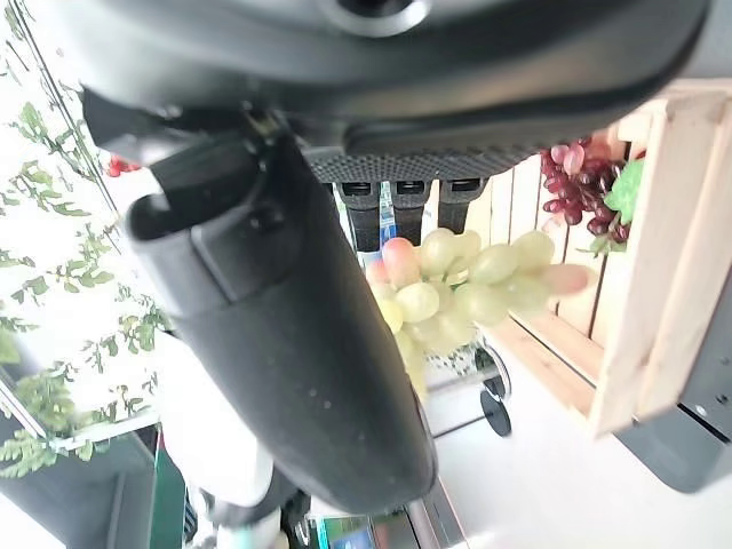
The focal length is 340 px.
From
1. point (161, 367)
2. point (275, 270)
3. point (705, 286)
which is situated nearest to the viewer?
point (275, 270)

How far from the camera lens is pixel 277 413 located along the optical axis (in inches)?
2.82

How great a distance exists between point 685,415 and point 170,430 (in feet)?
1.86

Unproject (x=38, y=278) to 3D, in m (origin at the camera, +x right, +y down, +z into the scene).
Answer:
(-1.053, -0.017, 1.110)

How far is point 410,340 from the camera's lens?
13.9cm

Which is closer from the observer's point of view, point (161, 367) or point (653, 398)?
point (161, 367)

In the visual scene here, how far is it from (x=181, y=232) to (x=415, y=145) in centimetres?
4.3

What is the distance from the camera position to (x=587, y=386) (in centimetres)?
49.1

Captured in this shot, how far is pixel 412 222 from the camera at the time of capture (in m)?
0.15

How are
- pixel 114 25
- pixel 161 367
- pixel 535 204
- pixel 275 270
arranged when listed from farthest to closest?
pixel 535 204
pixel 161 367
pixel 275 270
pixel 114 25

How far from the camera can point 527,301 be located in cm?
12.7

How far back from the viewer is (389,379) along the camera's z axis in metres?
0.08

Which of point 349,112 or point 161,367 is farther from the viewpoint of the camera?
point 161,367

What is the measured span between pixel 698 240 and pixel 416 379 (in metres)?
0.33

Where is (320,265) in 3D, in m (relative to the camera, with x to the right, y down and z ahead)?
(-0.009, -0.004, 0.067)

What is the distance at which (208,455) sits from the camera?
204 millimetres

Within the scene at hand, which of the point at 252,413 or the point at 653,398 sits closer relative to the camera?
the point at 252,413

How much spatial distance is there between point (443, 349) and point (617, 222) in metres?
0.38

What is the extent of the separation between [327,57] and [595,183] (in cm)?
45.7

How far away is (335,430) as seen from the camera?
79 millimetres

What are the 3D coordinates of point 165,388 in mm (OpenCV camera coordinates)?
(-118, 61, 204)

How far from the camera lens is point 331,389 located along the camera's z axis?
74 millimetres

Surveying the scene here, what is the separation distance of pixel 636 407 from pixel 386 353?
18.53 inches
